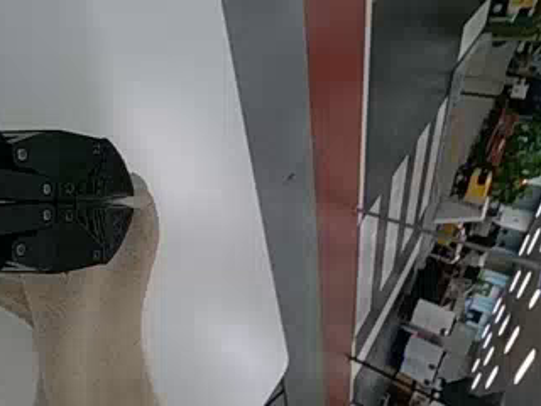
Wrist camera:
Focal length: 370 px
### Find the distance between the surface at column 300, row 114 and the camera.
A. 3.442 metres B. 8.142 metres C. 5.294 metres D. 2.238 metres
D.

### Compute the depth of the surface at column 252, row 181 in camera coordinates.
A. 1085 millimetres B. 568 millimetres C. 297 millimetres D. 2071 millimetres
B.

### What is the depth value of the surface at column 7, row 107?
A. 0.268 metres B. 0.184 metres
A.

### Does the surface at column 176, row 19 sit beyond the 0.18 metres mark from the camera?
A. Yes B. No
A.

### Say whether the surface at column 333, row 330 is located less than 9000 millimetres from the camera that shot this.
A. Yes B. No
A.

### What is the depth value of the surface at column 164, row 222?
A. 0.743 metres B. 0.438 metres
B.

